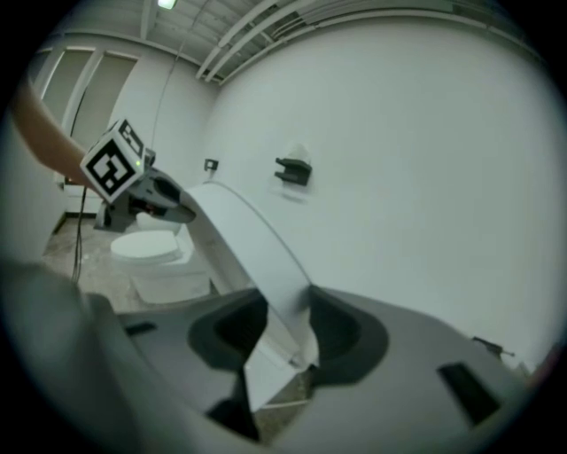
closer to camera (the surface at [185, 145] vs the surface at [349, 168]):
The surface at [349, 168]
Euclidean distance the surface at [316, 105] to the surface at [323, 182]:
468 millimeters
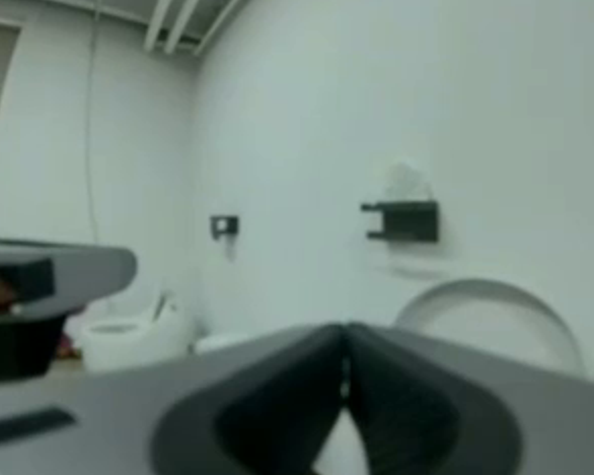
closer to camera (the surface at [209, 319] vs the surface at [394, 268]):
The surface at [394, 268]
Euclidean distance the surface at [98, 43] to the surface at [331, 181]:
2551 millimeters
